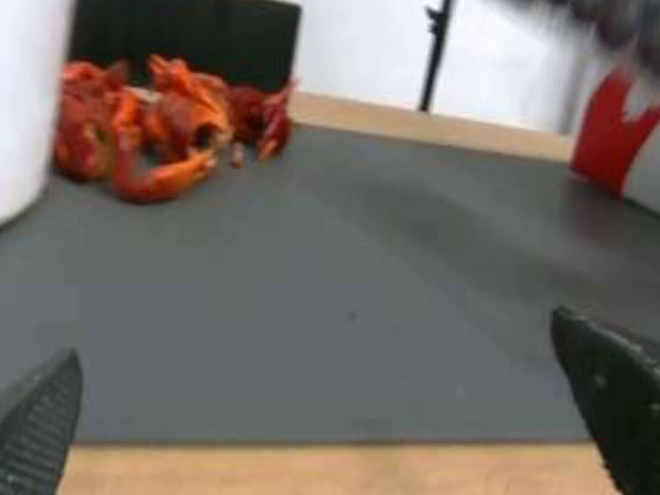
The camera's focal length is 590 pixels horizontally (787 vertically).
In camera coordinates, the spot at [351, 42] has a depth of 114 in.
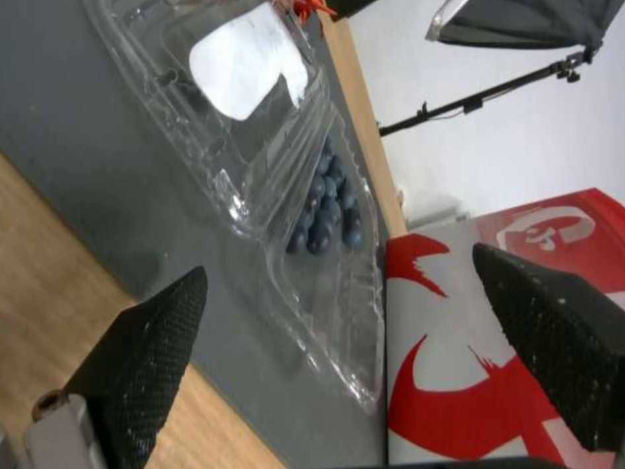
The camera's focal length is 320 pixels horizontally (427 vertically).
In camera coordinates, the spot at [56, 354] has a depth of 4 in.
